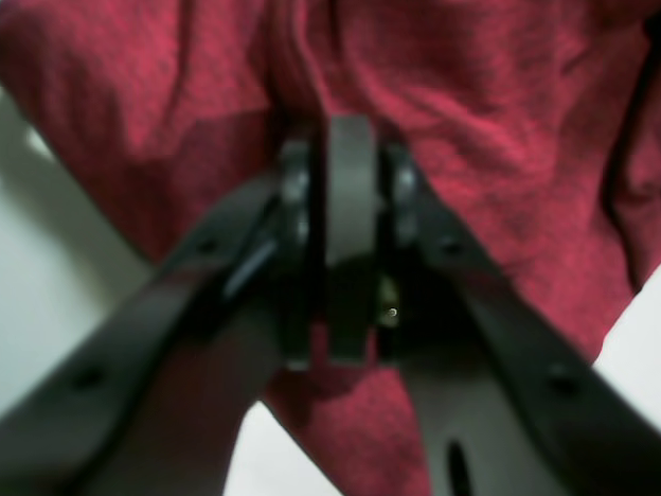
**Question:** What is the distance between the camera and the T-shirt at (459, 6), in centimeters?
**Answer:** It's roughly 12.8 centimeters from the lens.

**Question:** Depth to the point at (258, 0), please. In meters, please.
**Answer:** 0.125 meters or so.

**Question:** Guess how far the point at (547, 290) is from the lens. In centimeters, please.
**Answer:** 15.9 centimeters, roughly.

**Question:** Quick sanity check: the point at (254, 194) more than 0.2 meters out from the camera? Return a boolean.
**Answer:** false

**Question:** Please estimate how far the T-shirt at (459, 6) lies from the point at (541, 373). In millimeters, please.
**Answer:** approx 94 millimeters

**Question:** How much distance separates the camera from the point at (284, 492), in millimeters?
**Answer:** About 166 millimeters.

